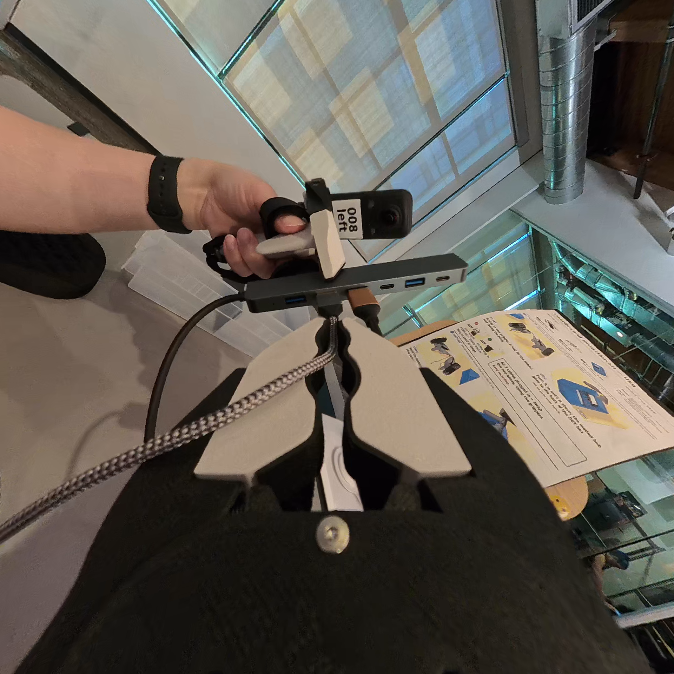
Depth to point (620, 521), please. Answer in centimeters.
407.2 cm
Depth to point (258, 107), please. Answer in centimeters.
230.9 cm
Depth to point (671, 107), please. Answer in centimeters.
229.7 cm
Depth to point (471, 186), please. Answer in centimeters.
324.4 cm
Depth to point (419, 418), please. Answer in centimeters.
7.8 cm
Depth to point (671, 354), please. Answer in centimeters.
312.0 cm
